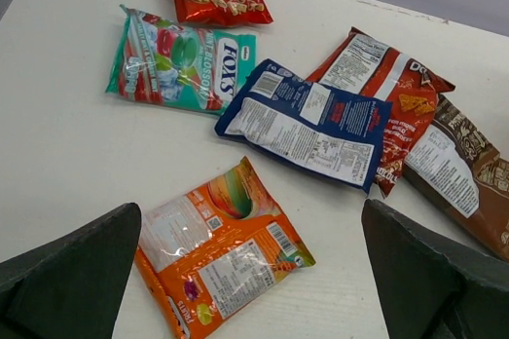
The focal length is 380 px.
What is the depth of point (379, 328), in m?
0.388
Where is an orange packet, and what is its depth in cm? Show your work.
Position in the image: (217, 252)
Endpoints: (153, 294), (283, 212)
Apparent size = sqrt((283 - 153)^2 + (294 - 212)^2) = 154 px
True size ≈ 14.8 cm
Distance = focal length * true size / apparent size = 380 * 14.8 / 154 = 36.5 cm
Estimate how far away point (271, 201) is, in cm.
40.8
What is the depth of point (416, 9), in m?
0.704
